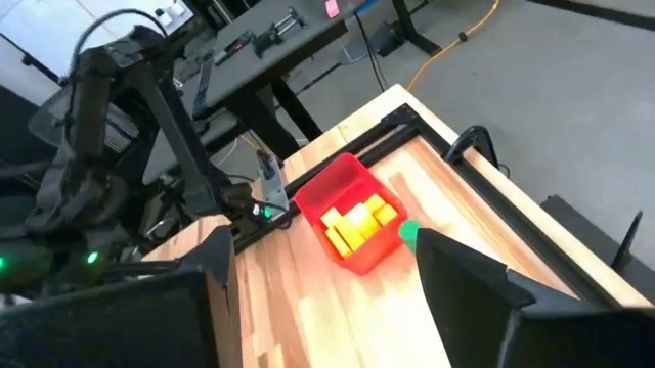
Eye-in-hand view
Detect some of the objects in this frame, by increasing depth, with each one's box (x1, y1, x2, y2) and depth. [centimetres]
- green round object: [399, 220, 422, 252]; 42.9 cm
- yellow block: [345, 203, 381, 239]; 48.5 cm
- yellow block: [325, 227, 352, 258]; 50.0 cm
- yellow block: [335, 217, 365, 251]; 51.0 cm
- yellow block: [374, 204, 398, 226]; 51.4 cm
- black clamp: [442, 126, 499, 169]; 51.6 cm
- yellow block: [364, 194, 385, 214]; 53.8 cm
- yellow block: [321, 208, 342, 228]; 56.4 cm
- black clamp: [610, 211, 643, 272]; 58.5 cm
- red plastic bin: [295, 153, 407, 275]; 60.7 cm
- black clamp: [256, 149, 274, 180]; 76.3 cm
- black clamp: [253, 6, 307, 58]; 86.3 cm

